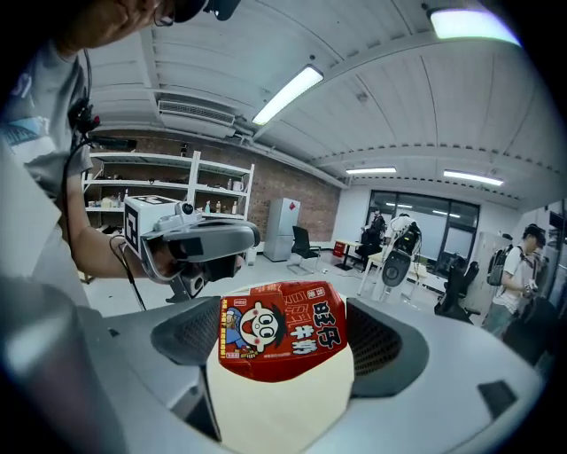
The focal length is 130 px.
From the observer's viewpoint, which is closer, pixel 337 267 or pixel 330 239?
pixel 337 267

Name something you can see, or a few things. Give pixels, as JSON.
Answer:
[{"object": "red carton", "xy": [282, 333]}]

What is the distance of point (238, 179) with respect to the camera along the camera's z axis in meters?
2.593

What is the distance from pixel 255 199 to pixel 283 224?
869 mm

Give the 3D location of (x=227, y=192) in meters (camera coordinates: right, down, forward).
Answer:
(-0.904, -0.588, 2.033)

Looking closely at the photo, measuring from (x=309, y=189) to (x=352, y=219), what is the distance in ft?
6.071

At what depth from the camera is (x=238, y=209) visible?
264.4cm

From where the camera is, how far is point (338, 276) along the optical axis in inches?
106.64

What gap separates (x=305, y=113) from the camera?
1.734 m

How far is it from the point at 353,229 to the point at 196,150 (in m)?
4.809

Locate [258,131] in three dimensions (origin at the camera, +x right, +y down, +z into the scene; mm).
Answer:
(-452, -1773, 2098)

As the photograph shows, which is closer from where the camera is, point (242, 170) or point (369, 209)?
point (242, 170)

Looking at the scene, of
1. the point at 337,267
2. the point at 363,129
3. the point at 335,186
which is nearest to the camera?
the point at 363,129

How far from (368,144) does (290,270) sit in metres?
3.030

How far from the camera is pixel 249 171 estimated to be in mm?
2198

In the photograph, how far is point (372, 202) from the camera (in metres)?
3.824

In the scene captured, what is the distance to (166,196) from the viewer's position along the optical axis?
6.149 feet

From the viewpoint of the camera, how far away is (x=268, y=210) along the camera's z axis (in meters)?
3.190
